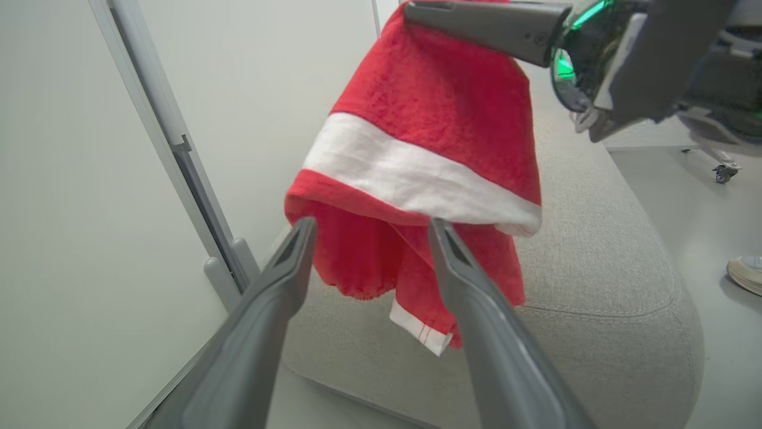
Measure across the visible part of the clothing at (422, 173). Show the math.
Real size ≈ 12.9 cm
Opposite edges: (330, 115), (517, 234)
Size in the image = √((517 − 330)² + (234 − 115)²) = 222 px
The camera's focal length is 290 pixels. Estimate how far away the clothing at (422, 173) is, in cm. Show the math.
Depth = focal length × real size / size in the image = 290 × 12.9 / 222 = 16.9 cm
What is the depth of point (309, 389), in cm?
59.3
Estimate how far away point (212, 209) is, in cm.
64.8
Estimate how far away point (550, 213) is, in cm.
36.5
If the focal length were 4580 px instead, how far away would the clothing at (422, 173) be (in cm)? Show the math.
Depth = focal length × real size / size in the image = 4580 × 12.9 / 222 = 266.1 cm
